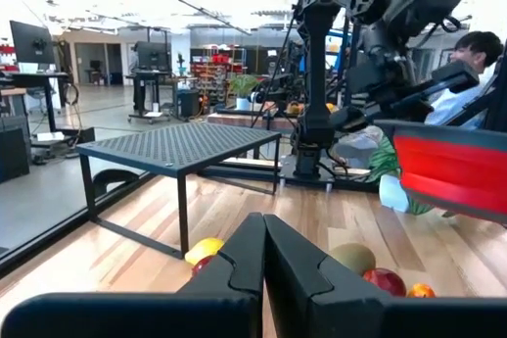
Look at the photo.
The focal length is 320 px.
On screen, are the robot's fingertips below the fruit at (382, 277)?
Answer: No.
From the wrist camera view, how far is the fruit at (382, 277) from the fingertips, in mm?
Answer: It measures 314 millimetres.
